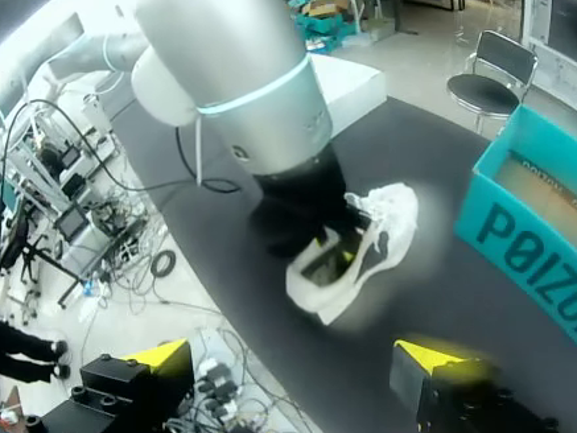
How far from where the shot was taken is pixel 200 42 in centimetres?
14.2

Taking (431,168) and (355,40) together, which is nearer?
(431,168)

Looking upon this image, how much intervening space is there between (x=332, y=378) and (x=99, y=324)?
1.842 m

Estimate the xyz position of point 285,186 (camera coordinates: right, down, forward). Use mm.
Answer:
(-3, -29, 267)

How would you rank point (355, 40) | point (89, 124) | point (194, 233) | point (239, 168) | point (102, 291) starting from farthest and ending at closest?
1. point (89, 124)
2. point (355, 40)
3. point (102, 291)
4. point (239, 168)
5. point (194, 233)

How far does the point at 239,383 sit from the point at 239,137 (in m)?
1.072

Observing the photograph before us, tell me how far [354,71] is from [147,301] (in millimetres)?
1598

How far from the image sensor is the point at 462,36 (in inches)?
100.89

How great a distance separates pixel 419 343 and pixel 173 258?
5.131ft

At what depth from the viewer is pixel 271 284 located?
48.8cm

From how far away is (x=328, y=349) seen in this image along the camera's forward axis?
15.53 inches

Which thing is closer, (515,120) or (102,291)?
(515,120)

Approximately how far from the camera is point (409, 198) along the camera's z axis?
17.65 inches

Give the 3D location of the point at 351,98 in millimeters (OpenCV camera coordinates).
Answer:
(154, -296, 638)

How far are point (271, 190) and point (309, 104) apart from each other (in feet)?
0.359

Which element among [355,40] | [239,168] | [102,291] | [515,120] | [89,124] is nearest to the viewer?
[515,120]

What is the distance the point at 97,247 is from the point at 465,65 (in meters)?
3.667

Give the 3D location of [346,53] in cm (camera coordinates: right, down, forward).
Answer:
(62.3, -183.3, 268.3)

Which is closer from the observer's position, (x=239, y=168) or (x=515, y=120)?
(x=515, y=120)

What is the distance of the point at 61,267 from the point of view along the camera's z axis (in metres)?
1.546

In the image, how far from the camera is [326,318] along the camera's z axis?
0.413 metres

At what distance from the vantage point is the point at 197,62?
0.154 meters

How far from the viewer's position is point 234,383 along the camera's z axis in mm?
970
